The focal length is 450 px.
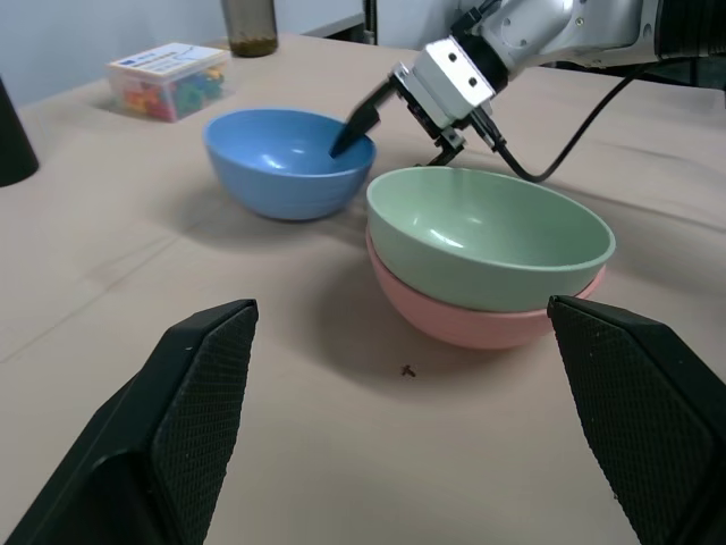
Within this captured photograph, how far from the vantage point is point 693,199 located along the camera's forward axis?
1.323 ft

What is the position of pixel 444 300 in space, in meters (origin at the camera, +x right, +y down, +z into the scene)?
(0.042, 0.012, 0.233)

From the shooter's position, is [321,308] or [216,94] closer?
[321,308]

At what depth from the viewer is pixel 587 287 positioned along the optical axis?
0.797 ft

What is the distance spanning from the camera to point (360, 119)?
1.210ft

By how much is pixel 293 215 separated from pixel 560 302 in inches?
11.33

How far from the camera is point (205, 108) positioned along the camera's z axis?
58.2 cm

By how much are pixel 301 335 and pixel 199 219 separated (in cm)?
17.2

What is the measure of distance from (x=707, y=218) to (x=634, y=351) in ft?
1.323

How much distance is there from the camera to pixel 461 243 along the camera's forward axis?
0.327 meters

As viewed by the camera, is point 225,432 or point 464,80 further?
point 464,80

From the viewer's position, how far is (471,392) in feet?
0.813

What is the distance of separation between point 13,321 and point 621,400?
14.55 inches

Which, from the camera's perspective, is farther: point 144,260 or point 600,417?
point 144,260

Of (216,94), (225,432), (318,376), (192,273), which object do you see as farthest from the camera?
(216,94)

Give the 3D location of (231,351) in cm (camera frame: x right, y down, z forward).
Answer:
(-2.5, 1.4, 8.5)

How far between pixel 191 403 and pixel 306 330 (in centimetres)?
22.2

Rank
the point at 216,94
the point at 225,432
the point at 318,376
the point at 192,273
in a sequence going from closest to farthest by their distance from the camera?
1. the point at 225,432
2. the point at 318,376
3. the point at 192,273
4. the point at 216,94

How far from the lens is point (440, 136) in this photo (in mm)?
339

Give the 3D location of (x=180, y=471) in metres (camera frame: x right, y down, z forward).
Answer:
(-0.026, 0.027, 0.062)

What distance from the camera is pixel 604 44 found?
307 millimetres

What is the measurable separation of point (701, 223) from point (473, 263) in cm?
28.9

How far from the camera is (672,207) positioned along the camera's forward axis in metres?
0.392
